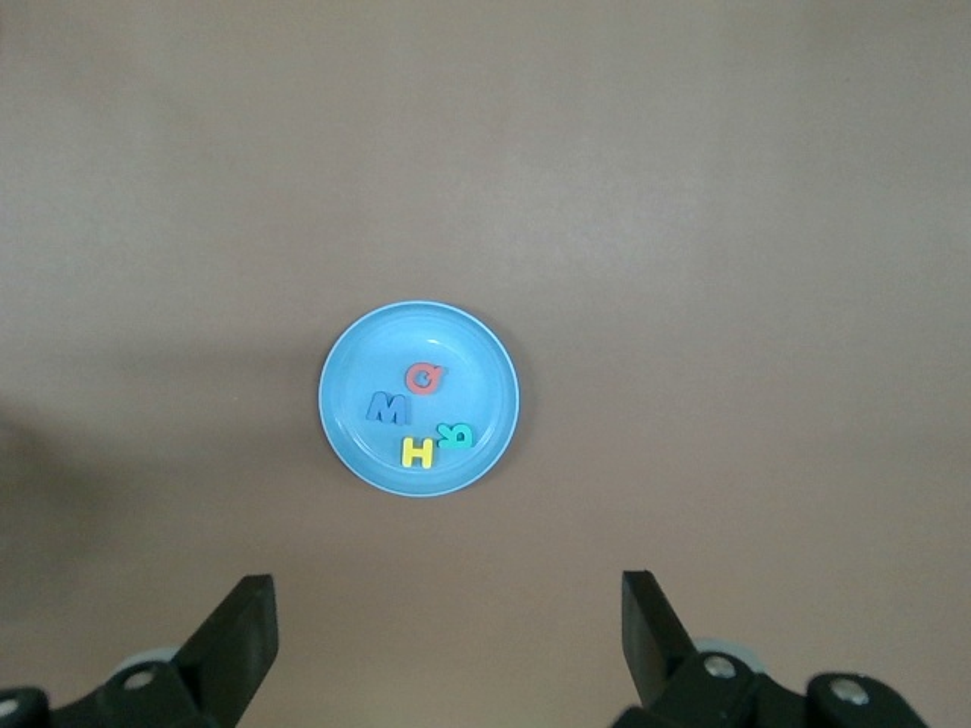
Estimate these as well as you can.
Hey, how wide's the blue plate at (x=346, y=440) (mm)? 198mm
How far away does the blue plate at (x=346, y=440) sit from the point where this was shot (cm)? 59.1cm
